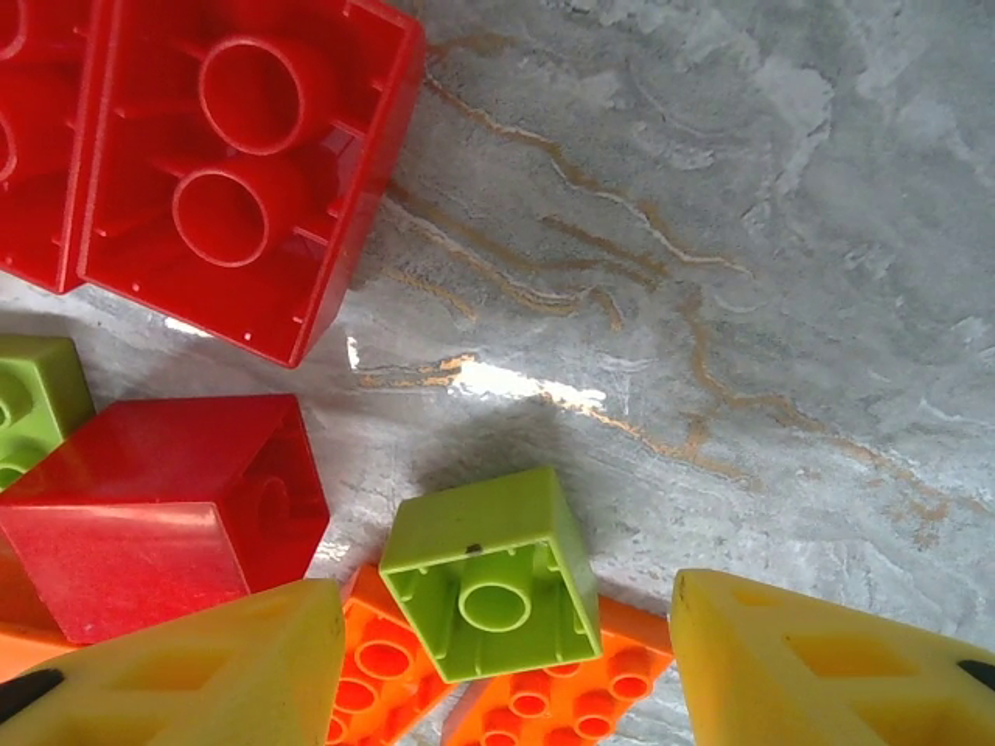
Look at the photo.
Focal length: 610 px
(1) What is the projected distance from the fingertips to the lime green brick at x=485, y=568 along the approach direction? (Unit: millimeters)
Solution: ~12 mm
